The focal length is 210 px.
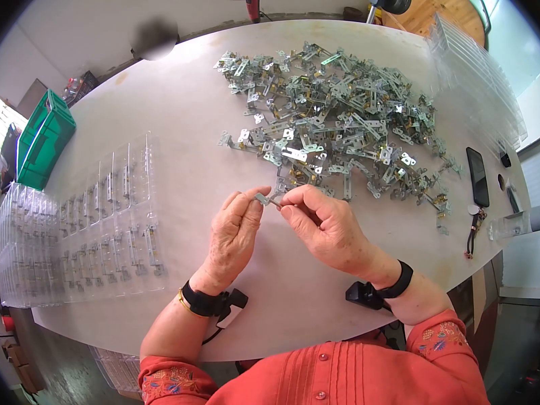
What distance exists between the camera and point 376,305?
27.8 cm

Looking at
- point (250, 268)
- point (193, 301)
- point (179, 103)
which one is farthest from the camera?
point (179, 103)

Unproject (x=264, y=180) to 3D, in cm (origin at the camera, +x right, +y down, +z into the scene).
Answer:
(-1.0, -4.0, 37.4)

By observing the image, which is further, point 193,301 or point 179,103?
point 179,103

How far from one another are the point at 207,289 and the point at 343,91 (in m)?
0.417

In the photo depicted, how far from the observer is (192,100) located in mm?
442

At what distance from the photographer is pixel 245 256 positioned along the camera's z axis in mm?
265

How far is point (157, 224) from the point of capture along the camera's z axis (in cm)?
37.1

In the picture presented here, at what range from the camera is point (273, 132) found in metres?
0.374

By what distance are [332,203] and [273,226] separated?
15.2 cm

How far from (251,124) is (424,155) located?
0.401 m

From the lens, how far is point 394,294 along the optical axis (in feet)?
0.795

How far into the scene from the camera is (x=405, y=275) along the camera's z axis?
0.780 feet

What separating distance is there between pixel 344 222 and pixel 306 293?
0.165 metres

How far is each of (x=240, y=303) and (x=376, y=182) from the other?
1.010ft

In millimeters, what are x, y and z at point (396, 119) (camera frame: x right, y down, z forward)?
(283, -190, 377)

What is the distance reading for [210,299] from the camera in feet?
0.918

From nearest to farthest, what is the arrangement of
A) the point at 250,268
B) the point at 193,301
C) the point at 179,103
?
the point at 193,301
the point at 250,268
the point at 179,103

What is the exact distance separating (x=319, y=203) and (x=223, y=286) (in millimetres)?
175

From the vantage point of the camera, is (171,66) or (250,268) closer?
(250,268)

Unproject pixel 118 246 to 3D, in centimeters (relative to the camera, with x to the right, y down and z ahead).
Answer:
(-31.4, 8.7, 34.1)

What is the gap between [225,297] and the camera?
0.969ft

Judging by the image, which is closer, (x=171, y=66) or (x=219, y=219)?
(x=219, y=219)
